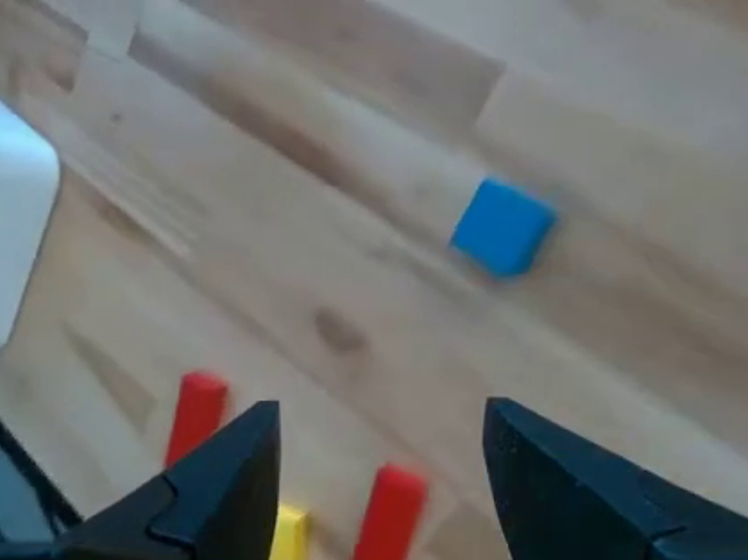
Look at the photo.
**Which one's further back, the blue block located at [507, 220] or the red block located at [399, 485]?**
The red block is the farther one.

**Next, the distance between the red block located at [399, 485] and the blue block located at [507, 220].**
I get 142 millimeters.

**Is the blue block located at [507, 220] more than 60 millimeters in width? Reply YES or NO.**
NO

